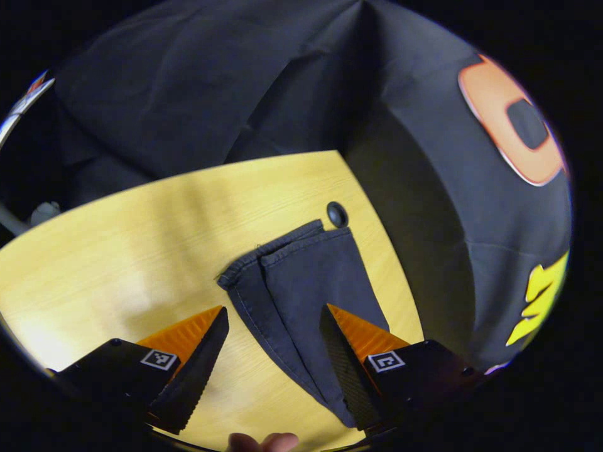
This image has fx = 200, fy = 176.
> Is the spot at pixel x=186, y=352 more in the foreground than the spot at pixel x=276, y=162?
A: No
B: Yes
B
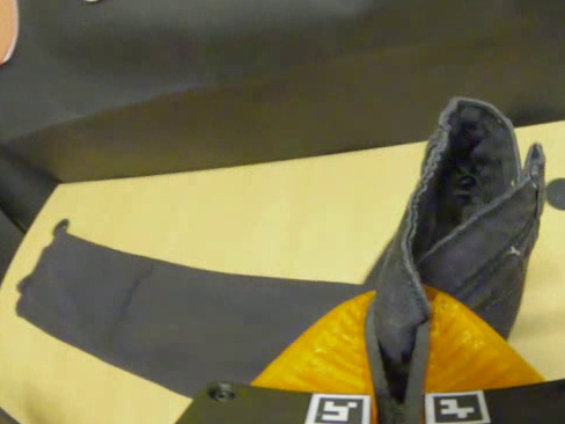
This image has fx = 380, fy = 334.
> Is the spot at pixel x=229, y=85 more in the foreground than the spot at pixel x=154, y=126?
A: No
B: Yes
B
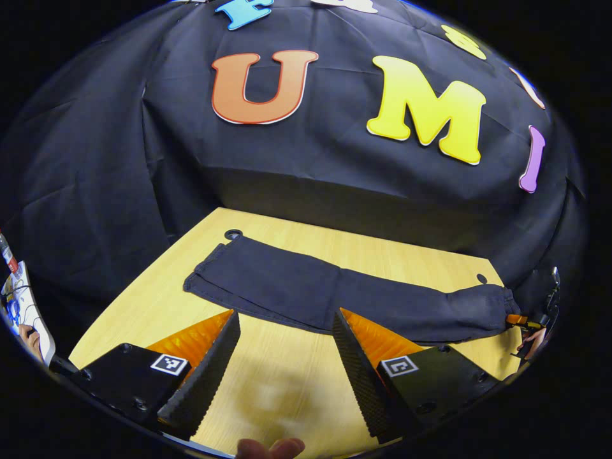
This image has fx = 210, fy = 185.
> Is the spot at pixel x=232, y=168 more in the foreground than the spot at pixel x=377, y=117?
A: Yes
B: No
B
